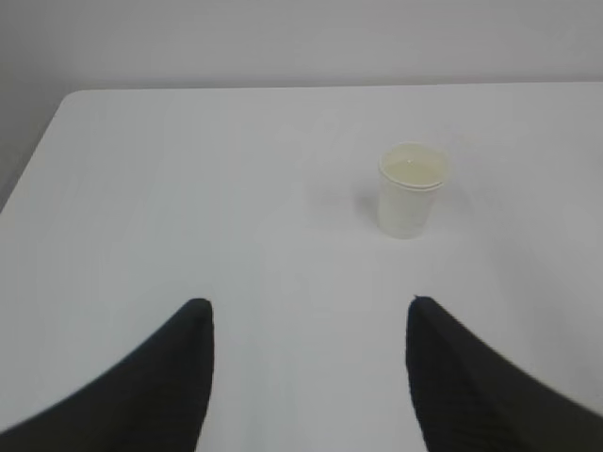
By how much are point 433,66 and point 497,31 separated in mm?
98

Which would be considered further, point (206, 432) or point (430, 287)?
point (430, 287)

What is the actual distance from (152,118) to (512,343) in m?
0.529

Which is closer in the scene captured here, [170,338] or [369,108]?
[170,338]

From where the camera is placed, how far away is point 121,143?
615 millimetres

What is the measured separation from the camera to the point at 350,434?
355 millimetres

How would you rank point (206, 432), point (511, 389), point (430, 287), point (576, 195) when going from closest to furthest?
1. point (511, 389)
2. point (206, 432)
3. point (430, 287)
4. point (576, 195)

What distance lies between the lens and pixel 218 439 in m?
0.351

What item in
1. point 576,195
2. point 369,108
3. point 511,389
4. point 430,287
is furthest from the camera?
point 369,108

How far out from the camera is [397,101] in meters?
0.701

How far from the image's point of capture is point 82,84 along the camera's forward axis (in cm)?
72.1

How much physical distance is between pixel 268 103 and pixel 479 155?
0.307 m

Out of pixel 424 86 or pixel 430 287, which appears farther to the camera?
pixel 424 86

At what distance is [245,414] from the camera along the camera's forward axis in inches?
14.35

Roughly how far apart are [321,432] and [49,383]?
0.223m

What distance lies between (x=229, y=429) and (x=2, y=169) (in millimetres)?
707

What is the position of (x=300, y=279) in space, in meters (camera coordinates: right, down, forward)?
(-0.001, 0.068, 0.460)

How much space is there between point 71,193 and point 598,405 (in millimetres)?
564

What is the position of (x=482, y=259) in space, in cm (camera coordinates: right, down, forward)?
(18.7, 5.0, 48.2)

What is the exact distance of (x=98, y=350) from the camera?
1.319 feet

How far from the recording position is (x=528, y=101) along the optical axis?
702 mm

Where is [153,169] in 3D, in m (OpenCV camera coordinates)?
(-0.185, -0.051, 0.579)

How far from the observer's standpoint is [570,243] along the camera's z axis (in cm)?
49.9
